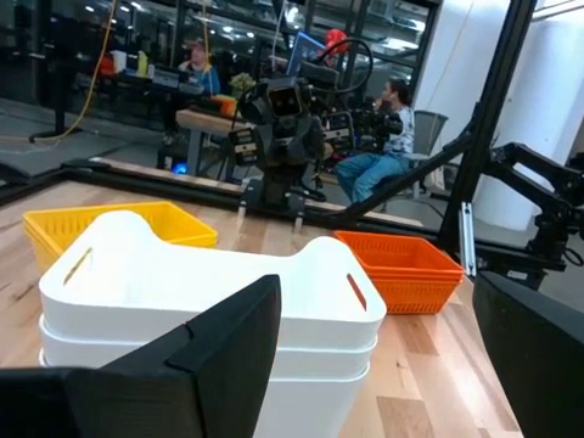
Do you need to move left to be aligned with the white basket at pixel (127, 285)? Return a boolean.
true
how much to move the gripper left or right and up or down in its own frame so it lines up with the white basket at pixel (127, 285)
left: 0.172 m, then down: 0.090 m
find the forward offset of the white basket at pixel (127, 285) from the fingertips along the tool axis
0.165 m
